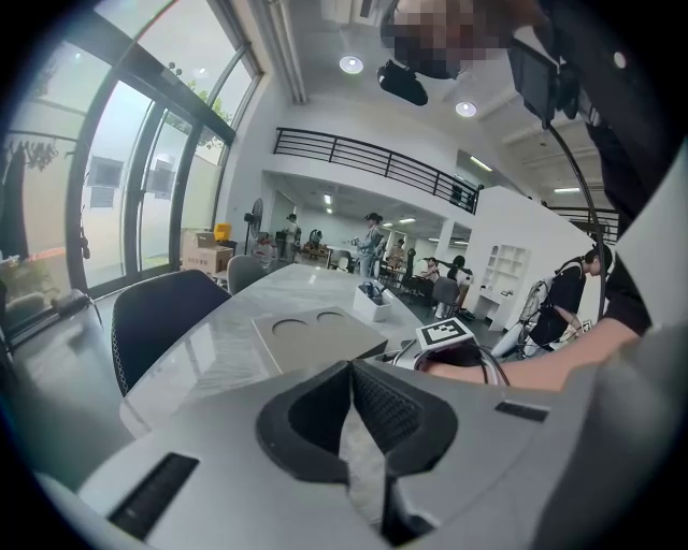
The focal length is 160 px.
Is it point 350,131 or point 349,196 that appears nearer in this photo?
point 350,131

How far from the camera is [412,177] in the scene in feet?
12.29

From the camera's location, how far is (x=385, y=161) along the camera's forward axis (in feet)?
11.87

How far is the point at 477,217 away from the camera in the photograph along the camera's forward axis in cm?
371.2

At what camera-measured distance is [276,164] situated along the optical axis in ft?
11.00

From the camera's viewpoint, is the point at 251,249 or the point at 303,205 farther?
the point at 303,205

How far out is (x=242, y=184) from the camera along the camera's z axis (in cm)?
278.6

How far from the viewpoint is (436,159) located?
3.61 meters

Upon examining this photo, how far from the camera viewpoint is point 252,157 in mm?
2748

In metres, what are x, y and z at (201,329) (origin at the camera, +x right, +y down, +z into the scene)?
(-0.336, 0.121, 0.291)

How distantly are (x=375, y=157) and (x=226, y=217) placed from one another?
3778 mm

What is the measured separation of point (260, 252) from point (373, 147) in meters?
3.92

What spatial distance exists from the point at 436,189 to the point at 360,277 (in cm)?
431.6

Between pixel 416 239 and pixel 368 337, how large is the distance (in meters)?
6.99

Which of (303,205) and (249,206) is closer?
(249,206)

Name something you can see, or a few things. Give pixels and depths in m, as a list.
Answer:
- box (318, 331): 0.332 m

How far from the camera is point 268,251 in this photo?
370.9 cm

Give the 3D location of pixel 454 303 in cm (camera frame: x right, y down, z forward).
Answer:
(168.1, 41.0, 224.4)
